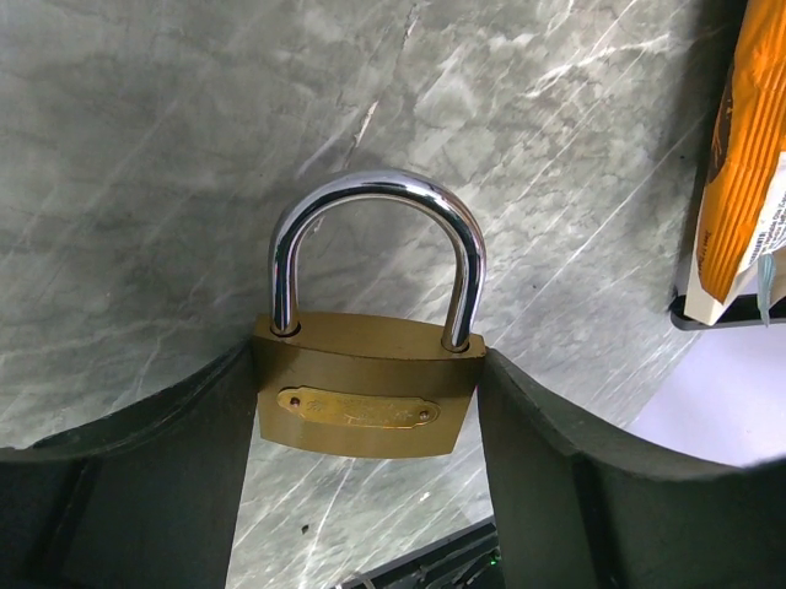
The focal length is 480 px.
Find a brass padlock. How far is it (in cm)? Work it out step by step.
Location: (356, 385)
Endpoints: (270, 314), (474, 314)
Size in pixels = 474 - 270 = 204 px
Physical size ≈ 5.6 cm
Distance = focal length × physical size / size in pixels = 480 × 5.6 / 204 = 13.2 cm
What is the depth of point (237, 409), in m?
0.119
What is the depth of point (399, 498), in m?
0.293
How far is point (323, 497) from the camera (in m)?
0.236
